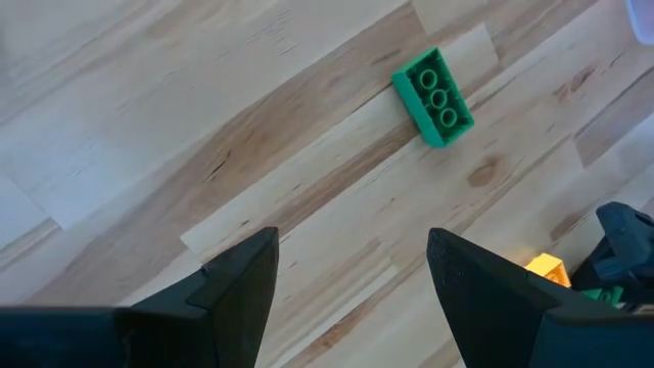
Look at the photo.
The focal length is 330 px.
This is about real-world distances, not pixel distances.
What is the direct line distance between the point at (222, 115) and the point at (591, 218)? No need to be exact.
36cm
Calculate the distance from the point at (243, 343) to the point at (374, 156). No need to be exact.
20cm
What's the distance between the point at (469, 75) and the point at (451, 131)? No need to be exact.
5cm
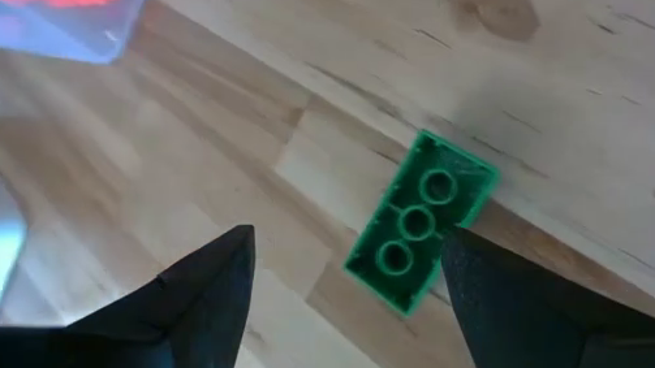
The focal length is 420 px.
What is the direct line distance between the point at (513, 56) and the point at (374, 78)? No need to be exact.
6cm
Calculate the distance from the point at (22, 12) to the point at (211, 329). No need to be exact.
22cm
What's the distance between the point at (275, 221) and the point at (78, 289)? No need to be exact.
17cm
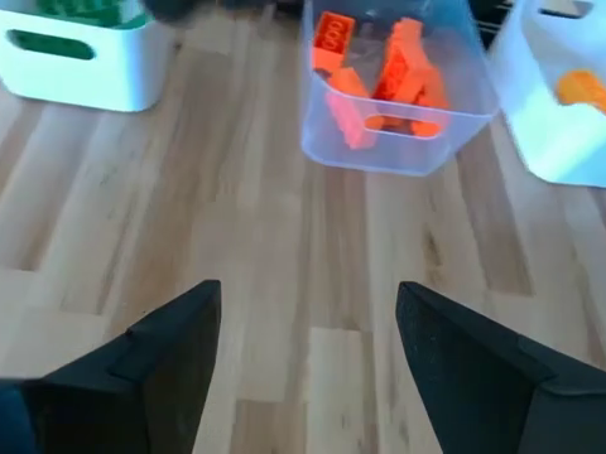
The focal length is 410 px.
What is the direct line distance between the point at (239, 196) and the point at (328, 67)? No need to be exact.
16cm
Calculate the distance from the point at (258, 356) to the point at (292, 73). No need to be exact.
27cm
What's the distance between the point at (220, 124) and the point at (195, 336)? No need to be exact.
29cm
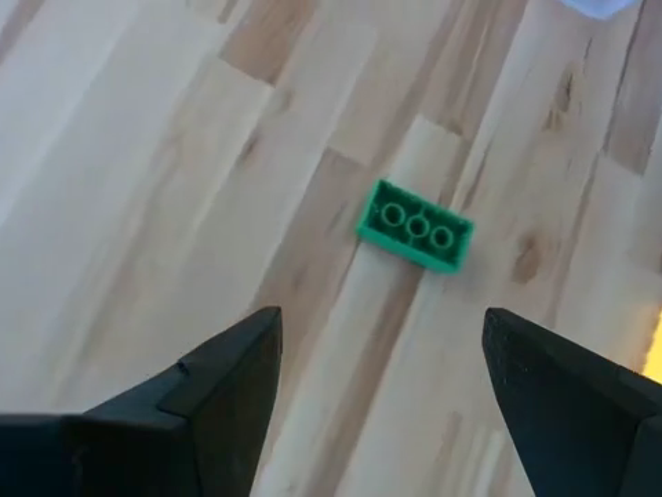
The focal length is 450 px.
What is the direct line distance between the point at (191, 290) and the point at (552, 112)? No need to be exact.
27cm
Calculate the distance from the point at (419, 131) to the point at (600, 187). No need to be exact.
14cm
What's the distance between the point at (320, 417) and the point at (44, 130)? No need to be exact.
22cm
